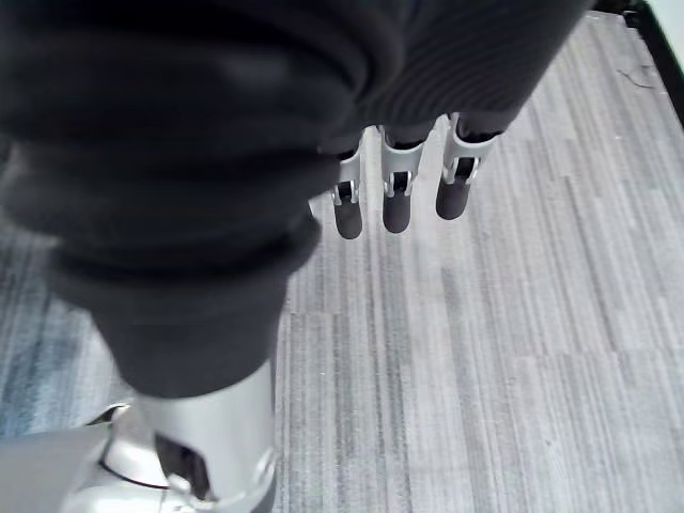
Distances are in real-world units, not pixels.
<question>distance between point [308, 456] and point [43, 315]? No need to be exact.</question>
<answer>About 44 cm</answer>
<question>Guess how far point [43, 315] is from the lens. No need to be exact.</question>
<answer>About 50 cm</answer>
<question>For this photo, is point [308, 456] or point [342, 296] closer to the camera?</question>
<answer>Point [308, 456]</answer>
